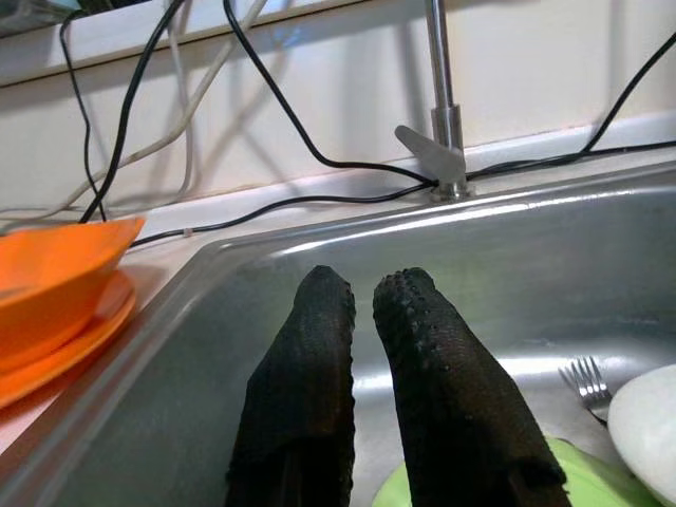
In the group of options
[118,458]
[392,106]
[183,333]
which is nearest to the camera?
[118,458]

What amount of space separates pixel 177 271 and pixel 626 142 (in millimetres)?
467

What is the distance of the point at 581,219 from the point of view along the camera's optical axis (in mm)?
370

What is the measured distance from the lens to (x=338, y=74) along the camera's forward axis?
0.439 meters

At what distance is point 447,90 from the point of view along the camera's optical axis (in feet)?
1.250

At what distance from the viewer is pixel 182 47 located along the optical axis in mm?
431

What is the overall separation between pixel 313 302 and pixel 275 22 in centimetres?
41.6

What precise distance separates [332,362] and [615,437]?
0.322m

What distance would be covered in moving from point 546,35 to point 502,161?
0.415 ft

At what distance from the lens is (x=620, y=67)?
423 millimetres

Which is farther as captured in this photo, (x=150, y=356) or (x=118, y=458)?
(x=150, y=356)

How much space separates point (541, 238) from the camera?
37.8 cm

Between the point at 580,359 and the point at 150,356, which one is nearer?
the point at 150,356

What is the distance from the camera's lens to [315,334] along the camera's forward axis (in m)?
0.072

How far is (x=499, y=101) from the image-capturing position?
0.441 metres

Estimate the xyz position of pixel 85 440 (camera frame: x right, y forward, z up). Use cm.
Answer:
(-12.2, 20.2, -9.4)

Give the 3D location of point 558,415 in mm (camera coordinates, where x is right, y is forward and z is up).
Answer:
(190, 362, -146)
